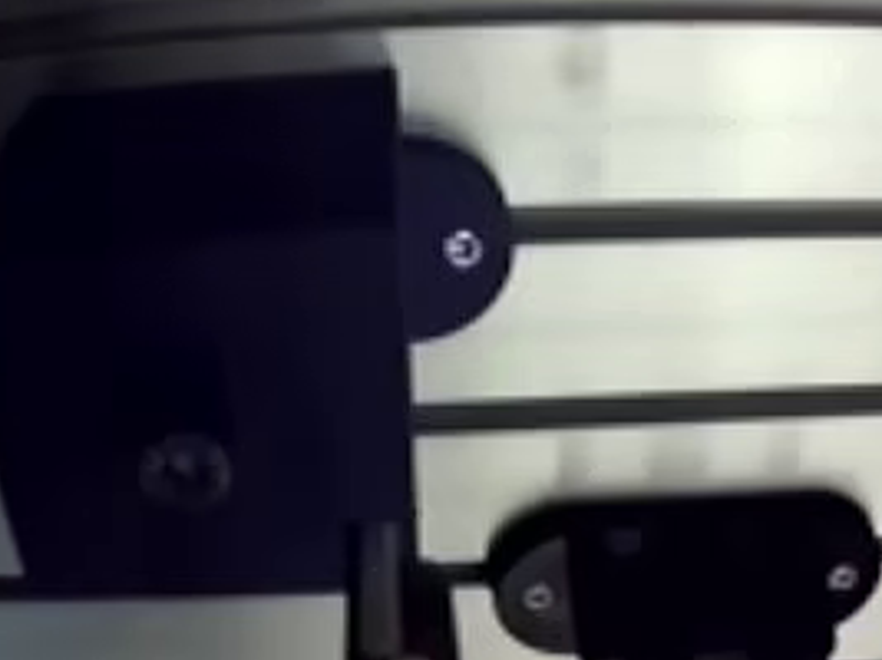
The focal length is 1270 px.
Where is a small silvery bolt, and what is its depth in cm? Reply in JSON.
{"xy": [186, 460], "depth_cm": 21.3}
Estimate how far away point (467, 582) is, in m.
0.332
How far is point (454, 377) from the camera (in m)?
0.289
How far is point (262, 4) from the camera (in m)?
0.243
